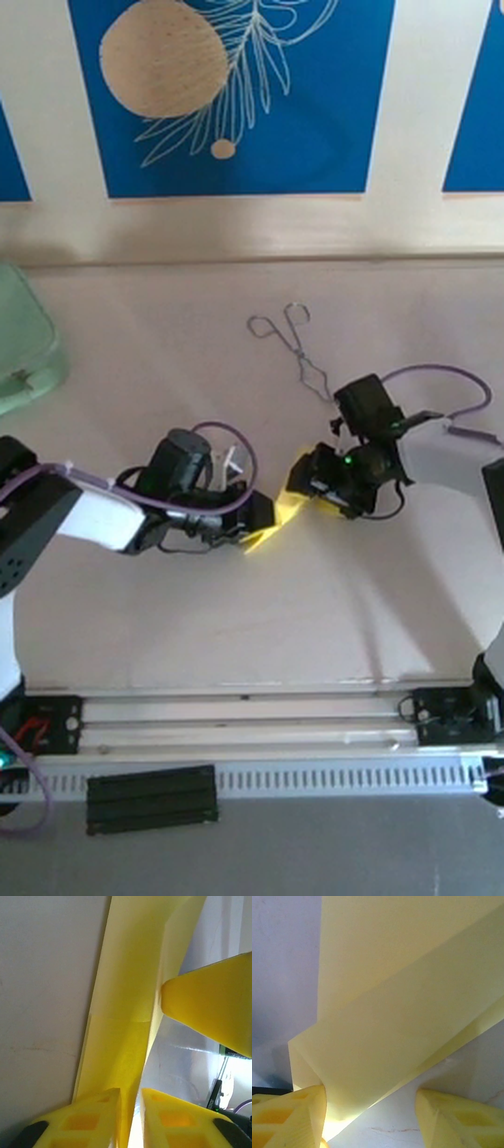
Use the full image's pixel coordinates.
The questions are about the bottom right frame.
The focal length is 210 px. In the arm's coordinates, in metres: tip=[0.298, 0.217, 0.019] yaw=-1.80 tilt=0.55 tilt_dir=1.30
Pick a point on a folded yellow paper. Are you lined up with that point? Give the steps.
Folded yellow paper: at (414, 1001)
Spot straight below the gripper: (380, 1088)
Gap right in the picture ≈ 0.012 m
Gap up in the picture ≈ 0.046 m
Picture right, in the arm's axes = (cos(yaw), sin(yaw)) = (cos(-1.80), sin(-1.80)) = (-0.227, -0.974)
Picture up, in the arm's axes = (-sin(yaw), cos(yaw)) = (0.974, -0.227)
Move = gap right * picture right + gap up * picture up = 0.012 * (-0.227, -0.974) + 0.046 * (0.974, -0.227) = (0.042, -0.022) m
Target = tip + move = (0.298, 0.217) + (0.042, -0.022) = (0.340, 0.195) m
Length of the move = sqrt(0.042^2 + (-0.022)^2) = 0.047 m
Lined up (within 0.02 m)? 0.047 >= 0.02, so no
